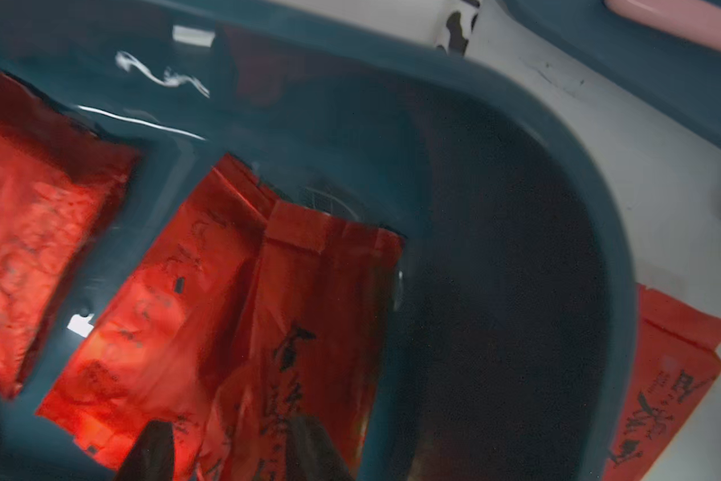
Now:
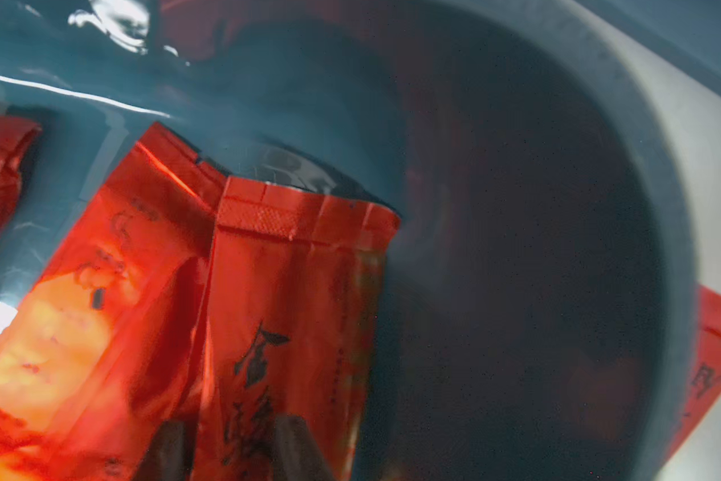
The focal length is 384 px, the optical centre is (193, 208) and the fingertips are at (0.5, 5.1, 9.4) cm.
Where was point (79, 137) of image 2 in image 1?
[155, 160]
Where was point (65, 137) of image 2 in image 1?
[154, 160]
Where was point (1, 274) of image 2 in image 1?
[99, 264]
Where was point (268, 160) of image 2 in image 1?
[311, 184]
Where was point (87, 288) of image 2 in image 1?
[172, 276]
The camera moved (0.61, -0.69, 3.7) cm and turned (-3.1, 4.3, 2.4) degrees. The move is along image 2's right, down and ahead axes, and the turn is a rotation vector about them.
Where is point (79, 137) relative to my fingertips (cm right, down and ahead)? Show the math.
In image 1: (155, 160)
Lens distortion: small
Corrected for the turn = (155, 160) rotated by (3.1, -4.3, -2.4) degrees = (123, 140)
Shift in x = 123 − 79 = 44 px
Pixels from centre = 123 − 193 = -70 px
Depth = (focal length × move right − pixels from centre × move ahead) / shift = (384 × 0.61 − (-70) × 3.7) / 44 = (234.24 − (-259)) / 44 = 493.24 / 44 = 11.2 cm
Right of the camera ≈ -3.3 cm
Down from the camera ≈ -1.9 cm
From the fingertips = (right, down, depth) − fingertips = (-3.3, -1.9, 11.2) − (0.5, 5.1, 9.4) = (-3.8, -7.0, 1.8) cm
Between the fingers? no
